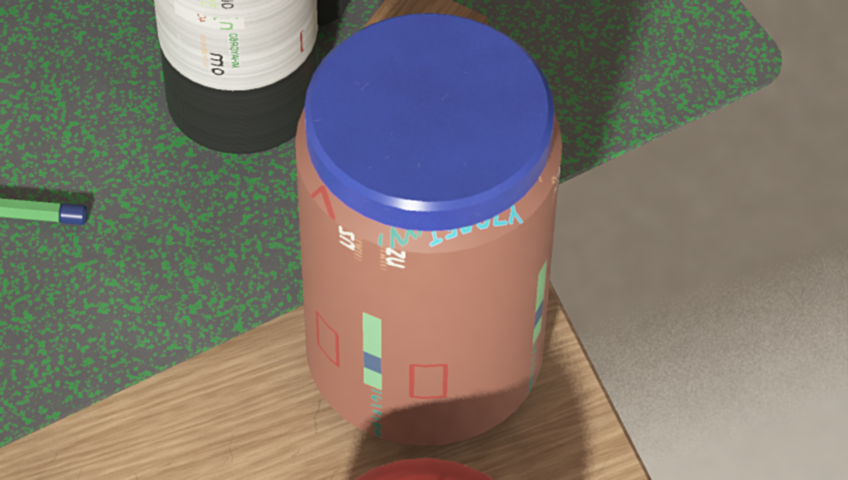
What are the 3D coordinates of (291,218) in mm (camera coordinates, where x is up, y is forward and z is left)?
(8, 963, 50)

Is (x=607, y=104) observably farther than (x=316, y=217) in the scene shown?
Yes

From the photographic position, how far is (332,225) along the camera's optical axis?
81.2cm

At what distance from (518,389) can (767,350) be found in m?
1.083

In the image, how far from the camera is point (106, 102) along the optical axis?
994 millimetres

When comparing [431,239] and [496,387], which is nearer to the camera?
[431,239]

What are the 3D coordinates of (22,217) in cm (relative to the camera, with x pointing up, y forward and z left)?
(0.8, 95.7, 15.1)

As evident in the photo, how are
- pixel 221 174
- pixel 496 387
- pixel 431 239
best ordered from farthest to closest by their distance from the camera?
pixel 221 174, pixel 496 387, pixel 431 239

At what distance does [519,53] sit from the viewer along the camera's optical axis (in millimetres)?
822

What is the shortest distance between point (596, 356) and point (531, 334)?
1079 mm

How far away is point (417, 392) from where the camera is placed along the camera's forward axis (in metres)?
0.871

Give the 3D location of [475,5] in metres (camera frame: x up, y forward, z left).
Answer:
(0.094, 1.024, -0.021)

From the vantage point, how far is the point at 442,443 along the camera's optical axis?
2.954 feet

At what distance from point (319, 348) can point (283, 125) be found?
12.1 cm

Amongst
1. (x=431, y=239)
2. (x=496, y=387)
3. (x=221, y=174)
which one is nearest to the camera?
(x=431, y=239)

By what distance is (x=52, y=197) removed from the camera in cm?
96.8

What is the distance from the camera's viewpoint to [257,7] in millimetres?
911

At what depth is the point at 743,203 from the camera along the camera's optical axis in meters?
2.035

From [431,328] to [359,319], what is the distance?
0.025 metres

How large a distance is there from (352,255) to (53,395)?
15.9 cm

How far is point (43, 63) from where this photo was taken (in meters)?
1.004

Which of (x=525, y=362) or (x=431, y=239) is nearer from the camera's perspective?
(x=431, y=239)

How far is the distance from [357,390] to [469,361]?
0.153 feet
